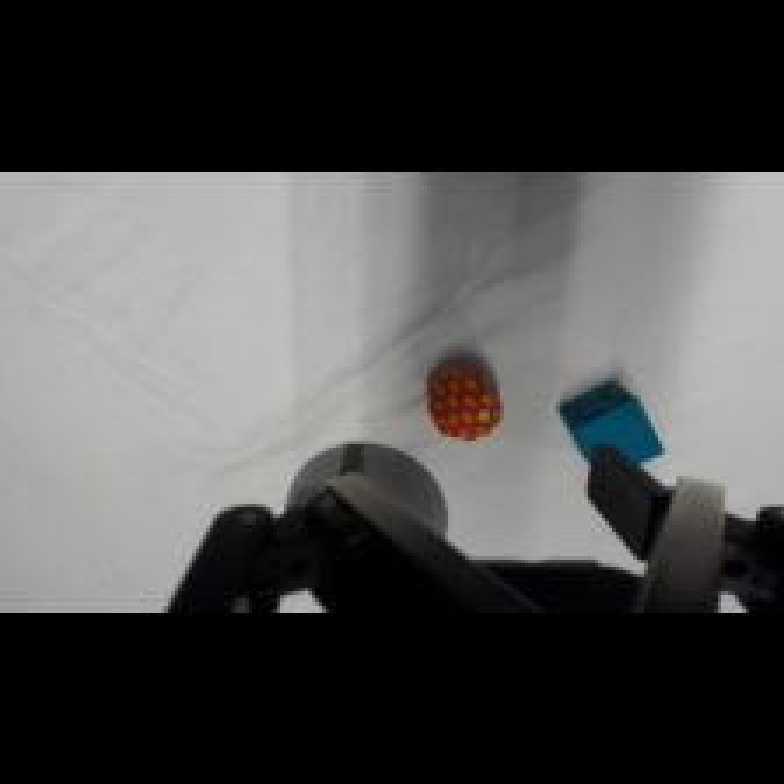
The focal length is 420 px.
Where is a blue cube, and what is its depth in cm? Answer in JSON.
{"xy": [614, 421], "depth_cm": 34.9}
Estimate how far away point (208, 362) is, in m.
0.420
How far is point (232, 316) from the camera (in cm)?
40.4
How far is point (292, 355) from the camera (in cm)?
41.1
